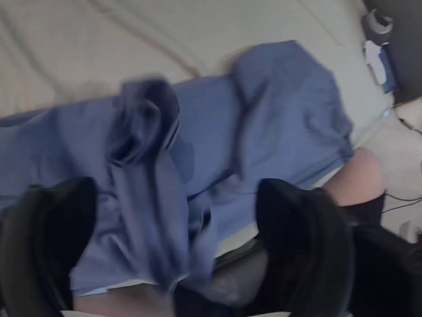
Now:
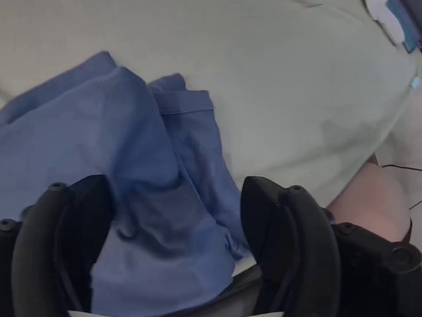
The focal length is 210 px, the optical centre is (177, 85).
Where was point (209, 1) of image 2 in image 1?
[296, 22]
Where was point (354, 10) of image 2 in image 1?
[358, 53]
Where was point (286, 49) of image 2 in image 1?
[328, 66]
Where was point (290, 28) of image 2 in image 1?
[329, 54]
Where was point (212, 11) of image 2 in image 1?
[297, 30]
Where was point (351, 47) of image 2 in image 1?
[355, 76]
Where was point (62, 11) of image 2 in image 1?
out of view
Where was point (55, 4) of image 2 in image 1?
out of view
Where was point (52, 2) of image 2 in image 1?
out of view
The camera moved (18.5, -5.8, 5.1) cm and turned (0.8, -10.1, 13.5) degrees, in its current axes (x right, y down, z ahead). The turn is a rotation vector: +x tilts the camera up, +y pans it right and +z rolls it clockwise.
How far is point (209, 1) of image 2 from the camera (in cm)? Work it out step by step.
Match in image 1: (296, 22)
Lens distortion: too large to triangulate
Depth by eye: about 21.9 cm
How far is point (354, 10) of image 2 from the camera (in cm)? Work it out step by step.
Match in image 1: (358, 53)
Lens distortion: too large to triangulate
Depth by eye: about 26.2 cm
